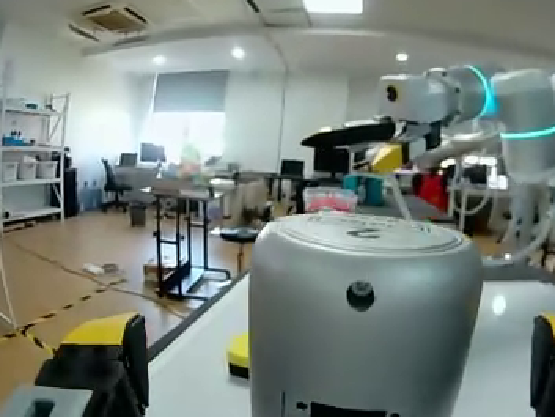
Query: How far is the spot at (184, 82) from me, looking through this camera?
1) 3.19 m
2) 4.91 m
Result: 2
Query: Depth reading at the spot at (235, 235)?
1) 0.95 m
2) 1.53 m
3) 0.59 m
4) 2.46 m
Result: 4
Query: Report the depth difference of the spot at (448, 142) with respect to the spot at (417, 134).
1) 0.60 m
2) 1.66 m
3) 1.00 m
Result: 3
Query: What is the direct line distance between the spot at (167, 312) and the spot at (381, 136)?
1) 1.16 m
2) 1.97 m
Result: 2
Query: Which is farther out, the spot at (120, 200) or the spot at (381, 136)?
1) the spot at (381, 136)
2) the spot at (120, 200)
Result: 2
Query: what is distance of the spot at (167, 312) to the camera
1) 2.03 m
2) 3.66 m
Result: 1
